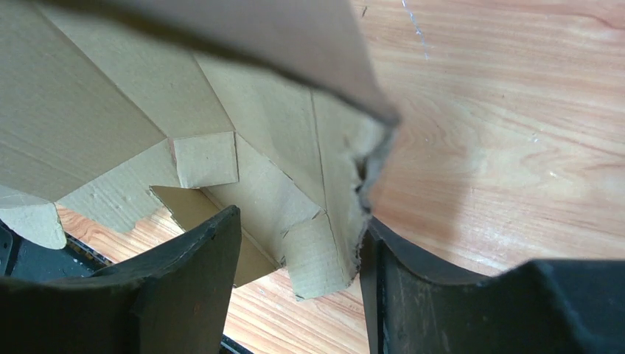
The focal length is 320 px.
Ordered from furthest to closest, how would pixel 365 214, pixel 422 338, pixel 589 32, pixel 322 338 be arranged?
pixel 322 338 → pixel 589 32 → pixel 365 214 → pixel 422 338

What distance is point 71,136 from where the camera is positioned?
18.3 centimetres

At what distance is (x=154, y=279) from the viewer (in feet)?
0.224

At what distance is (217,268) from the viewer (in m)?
0.112

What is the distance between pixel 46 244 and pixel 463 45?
313mm

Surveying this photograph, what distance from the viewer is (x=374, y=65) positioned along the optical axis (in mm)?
196

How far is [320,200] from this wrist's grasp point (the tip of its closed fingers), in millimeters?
48

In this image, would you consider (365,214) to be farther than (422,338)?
Yes

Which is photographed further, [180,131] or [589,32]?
[180,131]

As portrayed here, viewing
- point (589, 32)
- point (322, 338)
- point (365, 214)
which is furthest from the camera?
point (322, 338)

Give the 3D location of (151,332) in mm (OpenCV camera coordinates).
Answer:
(-34, 34, 67)

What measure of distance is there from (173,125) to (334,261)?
0.137 m

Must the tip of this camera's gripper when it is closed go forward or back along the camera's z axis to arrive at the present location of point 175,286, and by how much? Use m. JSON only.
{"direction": "back", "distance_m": 0.071}

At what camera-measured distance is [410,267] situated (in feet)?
0.252

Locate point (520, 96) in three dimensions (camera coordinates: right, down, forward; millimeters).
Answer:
(111, -41, 165)

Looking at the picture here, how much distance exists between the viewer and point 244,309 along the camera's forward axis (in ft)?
0.732

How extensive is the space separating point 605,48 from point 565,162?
0.058 metres

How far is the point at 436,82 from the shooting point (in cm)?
18.1

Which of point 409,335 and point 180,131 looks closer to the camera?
point 409,335

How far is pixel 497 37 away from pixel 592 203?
0.318 feet

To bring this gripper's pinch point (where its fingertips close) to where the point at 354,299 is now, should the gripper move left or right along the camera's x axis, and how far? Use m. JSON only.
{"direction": "right", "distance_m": 0.034}

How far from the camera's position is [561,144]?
0.157 m

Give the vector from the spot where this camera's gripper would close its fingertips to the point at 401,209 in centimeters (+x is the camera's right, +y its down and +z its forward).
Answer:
(6.0, 0.2, 3.6)

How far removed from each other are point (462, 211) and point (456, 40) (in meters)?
0.096

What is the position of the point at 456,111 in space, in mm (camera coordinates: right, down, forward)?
(83, -36, 176)

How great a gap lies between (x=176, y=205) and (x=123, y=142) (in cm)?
6.0

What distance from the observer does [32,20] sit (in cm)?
13.1
